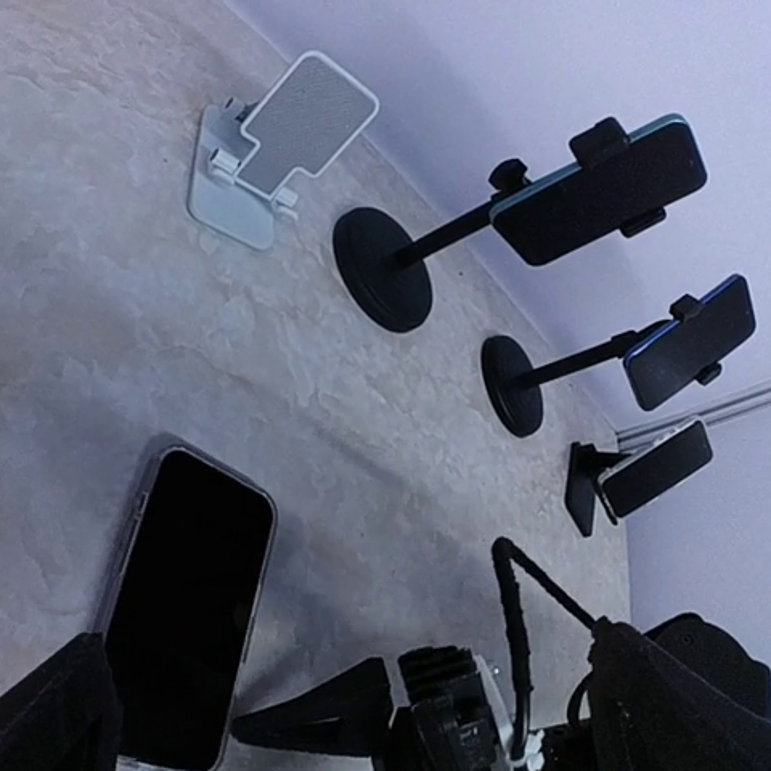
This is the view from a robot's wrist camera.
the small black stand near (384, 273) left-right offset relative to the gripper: 32 mm right
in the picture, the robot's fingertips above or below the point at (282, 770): above
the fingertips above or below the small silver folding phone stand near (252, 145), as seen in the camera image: below
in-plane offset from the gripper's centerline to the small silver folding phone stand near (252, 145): 56 mm left, 78 mm up
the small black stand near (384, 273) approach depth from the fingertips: 378 mm
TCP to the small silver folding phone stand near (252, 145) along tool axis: 292 mm
